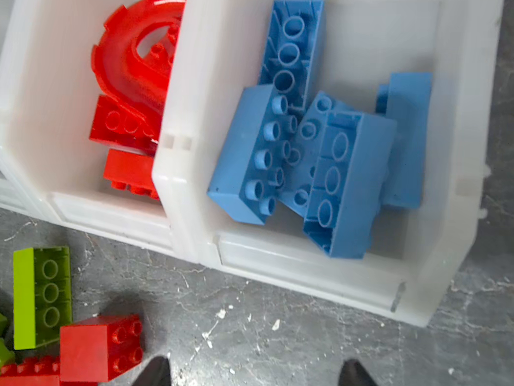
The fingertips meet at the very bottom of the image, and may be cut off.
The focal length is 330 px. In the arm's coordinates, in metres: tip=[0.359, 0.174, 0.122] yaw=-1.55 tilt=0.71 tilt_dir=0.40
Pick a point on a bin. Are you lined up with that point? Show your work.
Bin: at (304, 265)
Spot straight below the gripper: (317, 311)
Error right in the picture ≈ 0.001 m
Error up in the picture ≈ 0.026 m
Picture right, in the arm's axes = (cos(yaw), sin(yaw)) = (cos(-1.55), sin(-1.55)) = (0.021, -1.000)
Picture up, in the arm's axes = (-sin(yaw), cos(yaw)) = (1.000, 0.021)
Move = error right * picture right + error up * picture up = 0.001 * (0.021, -1.000) + 0.026 * (1.000, 0.021) = (0.026, 0.000) m
Goal = tip + move = (0.359, 0.174) + (0.026, 0.000) = (0.385, 0.174) m
Length of the move = sqrt(0.026^2 + 0.000^2) = 0.026 m
Lined up (within 0.02 m)? 0.026 >= 0.02, so no
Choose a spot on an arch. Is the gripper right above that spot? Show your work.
Arch: at (132, 43)
Spot straight below the gripper: (317, 311)
Error right in the picture ≈ -0.112 m
Error up in the picture ≈ 0.156 m
Picture right, in the arm's axes = (cos(yaw), sin(yaw)) = (cos(-1.55), sin(-1.55)) = (0.021, -1.000)
Picture up, in the arm's axes = (-sin(yaw), cos(yaw)) = (1.000, 0.021)
Move = error right * picture right + error up * picture up = -0.112 * (0.021, -1.000) + 0.156 * (1.000, 0.021) = (0.154, 0.115) m
Goal = tip + move = (0.359, 0.174) + (0.154, 0.115) = (0.513, 0.289) m
Length of the move = sqrt(0.154^2 + 0.115^2) = 0.192 m
Lined up (within 0.02 m)? 0.192 >= 0.02, so no
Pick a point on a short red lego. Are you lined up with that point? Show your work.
Short red lego: at (100, 349)
Spot straight below the gripper: (317, 311)
Error right in the picture ≈ -0.129 m
Error up in the picture ≈ -0.024 m
Picture right, in the arm's axes = (cos(yaw), sin(yaw)) = (cos(-1.55), sin(-1.55)) = (0.021, -1.000)
Picture up, in the arm's axes = (-sin(yaw), cos(yaw)) = (1.000, 0.021)
Move = error right * picture right + error up * picture up = -0.129 * (0.021, -1.000) + (-0.024) * (1.000, 0.021) = (-0.027, 0.128) m
Goal = tip + move = (0.359, 0.174) + (-0.027, 0.128) = (0.332, 0.302) m
Length of the move = sqrt((-0.027)^2 + 0.128^2) = 0.131 m
Lined up (within 0.02 m)? 0.131 >= 0.02, so no
